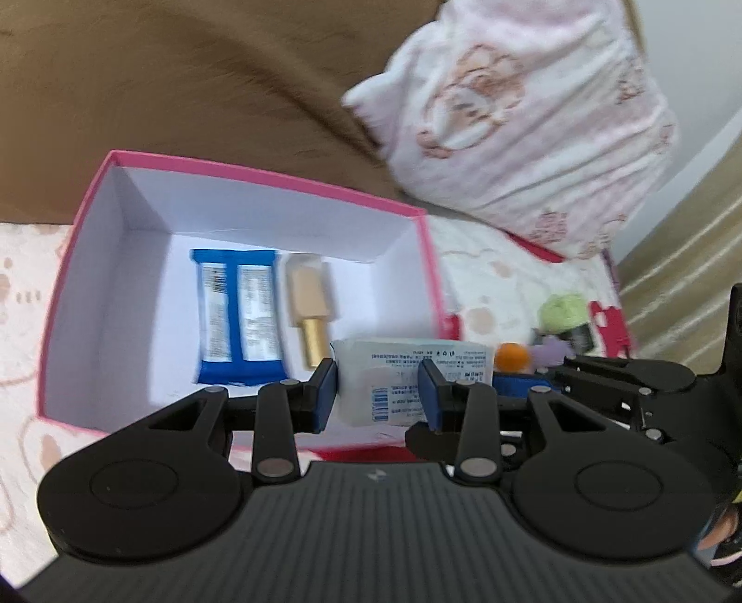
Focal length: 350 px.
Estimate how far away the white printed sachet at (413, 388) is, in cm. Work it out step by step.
Physical size ≈ 3.9 cm
Endpoints: (413, 338), (413, 424)
Apparent size = 424 − 338 = 86 px
Distance from the camera = focal length × physical size / apparent size = 350 × 3.9 / 86 = 15.9 cm
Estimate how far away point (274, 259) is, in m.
0.319
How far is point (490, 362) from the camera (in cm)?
16.9
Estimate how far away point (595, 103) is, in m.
0.339
